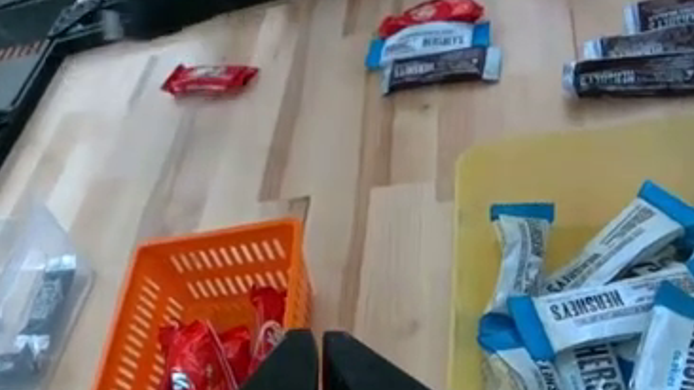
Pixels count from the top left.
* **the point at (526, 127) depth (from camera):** 0.429 m
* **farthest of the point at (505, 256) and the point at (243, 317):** The point at (243, 317)
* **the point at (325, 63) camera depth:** 0.548 m
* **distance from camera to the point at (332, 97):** 0.514 m
